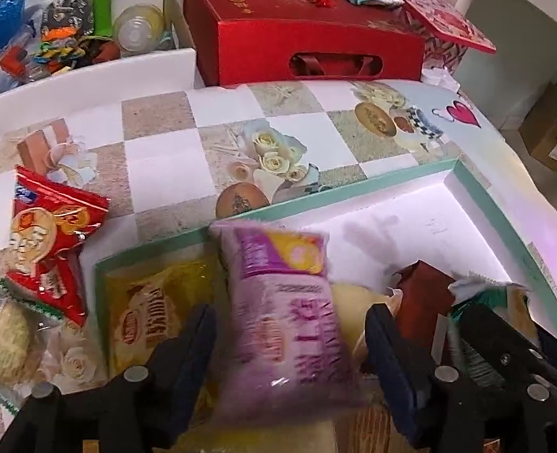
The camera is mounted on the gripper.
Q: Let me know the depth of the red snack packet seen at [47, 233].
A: From where the picture was taken, the red snack packet seen at [47, 233] is about 14.2 cm away.
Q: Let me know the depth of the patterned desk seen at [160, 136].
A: From where the picture was taken, the patterned desk seen at [160, 136] is about 24.6 cm away.
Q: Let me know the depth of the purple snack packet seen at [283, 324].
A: From where the picture was taken, the purple snack packet seen at [283, 324] is about 12.1 cm away.
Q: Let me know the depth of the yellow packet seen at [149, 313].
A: From where the picture was taken, the yellow packet seen at [149, 313] is about 12.7 cm away.
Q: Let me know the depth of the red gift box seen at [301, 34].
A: From where the picture was taken, the red gift box seen at [301, 34] is about 35.4 cm away.
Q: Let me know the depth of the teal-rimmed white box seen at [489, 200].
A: From where the picture was taken, the teal-rimmed white box seen at [489, 200] is about 23.6 cm away.
